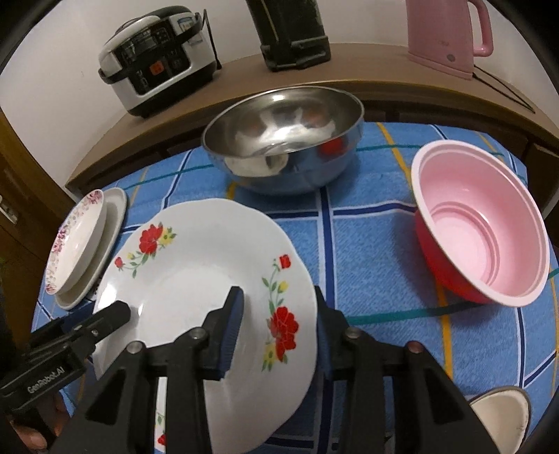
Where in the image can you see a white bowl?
(499, 415)

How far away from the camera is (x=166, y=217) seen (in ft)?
0.516

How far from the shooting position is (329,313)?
92mm

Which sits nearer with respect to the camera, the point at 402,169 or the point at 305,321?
the point at 305,321

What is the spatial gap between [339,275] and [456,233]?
101mm

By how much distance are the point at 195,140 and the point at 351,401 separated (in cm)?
33.2

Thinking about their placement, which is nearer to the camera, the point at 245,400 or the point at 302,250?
the point at 245,400

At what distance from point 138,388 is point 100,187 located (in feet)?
1.614

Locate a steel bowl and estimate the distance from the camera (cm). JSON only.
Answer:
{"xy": [283, 139], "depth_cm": 18.3}

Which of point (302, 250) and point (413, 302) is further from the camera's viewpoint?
point (302, 250)

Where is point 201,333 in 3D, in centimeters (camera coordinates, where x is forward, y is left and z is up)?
(7.7, 2.9, -3.8)

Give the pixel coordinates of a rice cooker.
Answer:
[157,59]

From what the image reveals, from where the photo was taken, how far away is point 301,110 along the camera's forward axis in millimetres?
169

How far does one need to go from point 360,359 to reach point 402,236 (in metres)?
0.098

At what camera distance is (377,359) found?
6.1cm

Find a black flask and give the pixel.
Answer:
(289, 31)

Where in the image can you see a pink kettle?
(447, 31)

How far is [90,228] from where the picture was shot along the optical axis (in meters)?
0.243

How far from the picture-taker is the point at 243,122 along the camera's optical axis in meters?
0.179

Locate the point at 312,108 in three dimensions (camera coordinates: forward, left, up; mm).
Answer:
(164, -36, 117)

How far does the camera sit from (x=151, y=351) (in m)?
0.070

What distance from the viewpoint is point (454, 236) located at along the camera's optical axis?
116mm
